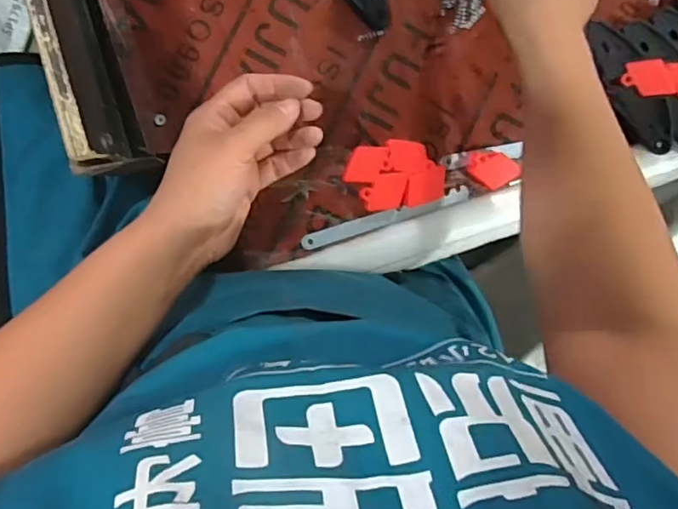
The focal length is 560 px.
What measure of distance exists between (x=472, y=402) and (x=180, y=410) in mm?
116

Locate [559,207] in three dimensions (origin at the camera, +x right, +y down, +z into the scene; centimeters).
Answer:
(14.1, -3.3, 38.2)

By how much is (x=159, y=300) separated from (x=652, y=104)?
1.443 feet

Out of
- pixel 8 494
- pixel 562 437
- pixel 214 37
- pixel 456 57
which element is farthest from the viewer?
pixel 456 57

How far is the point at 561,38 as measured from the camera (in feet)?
1.26

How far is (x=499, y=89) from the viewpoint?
48.5 centimetres

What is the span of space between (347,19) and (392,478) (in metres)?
0.36

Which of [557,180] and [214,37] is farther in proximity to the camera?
[214,37]

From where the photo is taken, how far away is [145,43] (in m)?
0.42

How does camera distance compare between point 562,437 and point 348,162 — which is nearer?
point 562,437

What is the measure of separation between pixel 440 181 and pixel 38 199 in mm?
336

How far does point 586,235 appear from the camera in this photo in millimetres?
372

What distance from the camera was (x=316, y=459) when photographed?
0.720 ft

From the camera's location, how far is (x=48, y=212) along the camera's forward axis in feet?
1.48

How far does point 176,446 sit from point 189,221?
0.14 metres

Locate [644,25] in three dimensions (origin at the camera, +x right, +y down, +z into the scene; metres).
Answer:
(0.265, -0.204, 0.502)

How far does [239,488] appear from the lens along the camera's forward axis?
0.20 meters

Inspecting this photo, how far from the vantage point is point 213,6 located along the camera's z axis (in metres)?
0.43

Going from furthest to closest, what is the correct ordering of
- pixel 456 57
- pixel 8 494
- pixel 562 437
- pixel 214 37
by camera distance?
pixel 456 57 > pixel 214 37 > pixel 562 437 > pixel 8 494

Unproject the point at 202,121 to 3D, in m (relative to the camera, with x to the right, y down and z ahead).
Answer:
(-0.086, -0.084, 0.339)

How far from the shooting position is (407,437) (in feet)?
0.75

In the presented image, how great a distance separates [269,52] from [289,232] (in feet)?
0.49

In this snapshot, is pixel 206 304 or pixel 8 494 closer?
pixel 8 494
